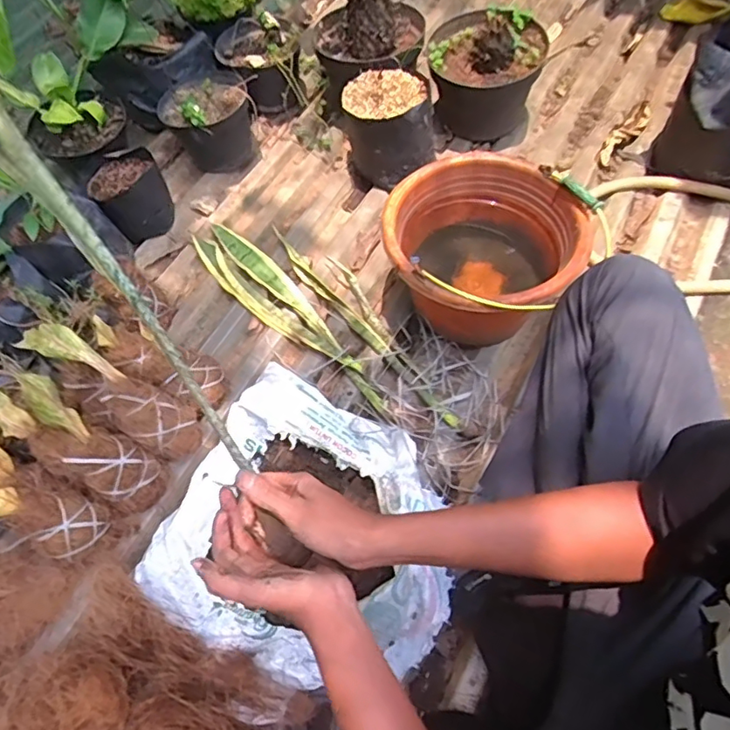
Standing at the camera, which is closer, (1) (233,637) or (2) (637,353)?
(2) (637,353)

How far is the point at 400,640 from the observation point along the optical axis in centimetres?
64.7

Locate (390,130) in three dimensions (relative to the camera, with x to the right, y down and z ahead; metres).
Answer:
(0.044, -0.401, 0.946)

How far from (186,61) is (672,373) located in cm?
104.2

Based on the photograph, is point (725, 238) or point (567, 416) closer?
point (567, 416)

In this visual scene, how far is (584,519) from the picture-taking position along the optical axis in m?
0.448

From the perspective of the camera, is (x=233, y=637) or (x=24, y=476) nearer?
(x=233, y=637)

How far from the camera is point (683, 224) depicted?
3.154 ft

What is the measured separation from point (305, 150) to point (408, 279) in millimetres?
550

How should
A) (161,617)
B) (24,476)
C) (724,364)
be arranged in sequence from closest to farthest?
1. (161,617)
2. (24,476)
3. (724,364)

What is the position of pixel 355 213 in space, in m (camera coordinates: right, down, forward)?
(-0.017, -0.281, 1.028)

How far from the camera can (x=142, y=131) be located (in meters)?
1.159

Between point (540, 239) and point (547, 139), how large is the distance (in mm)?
376

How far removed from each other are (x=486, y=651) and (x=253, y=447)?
40.2cm

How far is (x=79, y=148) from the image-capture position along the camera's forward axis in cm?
99.9

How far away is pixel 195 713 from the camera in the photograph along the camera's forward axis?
0.603 m

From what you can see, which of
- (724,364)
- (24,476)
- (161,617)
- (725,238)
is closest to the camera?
(161,617)

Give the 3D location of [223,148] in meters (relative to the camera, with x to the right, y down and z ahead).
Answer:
(-0.267, -0.410, 1.046)

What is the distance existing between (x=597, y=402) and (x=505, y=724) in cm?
35.1

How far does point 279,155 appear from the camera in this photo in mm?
1134

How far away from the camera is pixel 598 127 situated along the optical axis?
1106mm

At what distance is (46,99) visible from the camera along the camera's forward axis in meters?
0.951

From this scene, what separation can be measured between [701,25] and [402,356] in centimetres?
104.6
